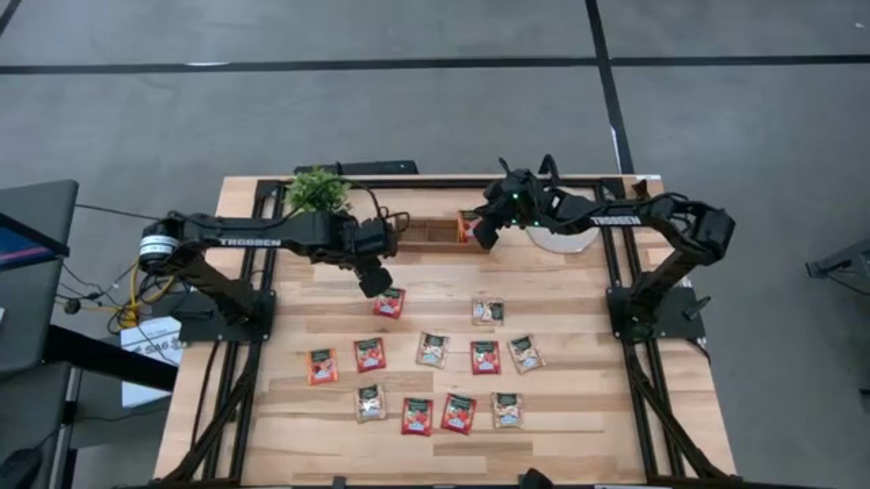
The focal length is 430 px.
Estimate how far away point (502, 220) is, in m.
0.966
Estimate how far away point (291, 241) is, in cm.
69.4
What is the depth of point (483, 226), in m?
0.942
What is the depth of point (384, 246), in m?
0.756
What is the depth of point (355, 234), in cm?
75.7
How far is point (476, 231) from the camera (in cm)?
94.1
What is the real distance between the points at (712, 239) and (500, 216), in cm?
41.2
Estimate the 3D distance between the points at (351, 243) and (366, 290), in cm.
15.5
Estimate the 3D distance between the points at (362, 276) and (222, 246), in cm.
29.6
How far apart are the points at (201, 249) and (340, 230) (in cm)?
27.8
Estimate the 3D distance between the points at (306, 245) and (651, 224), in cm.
56.6
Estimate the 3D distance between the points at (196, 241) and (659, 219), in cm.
72.0
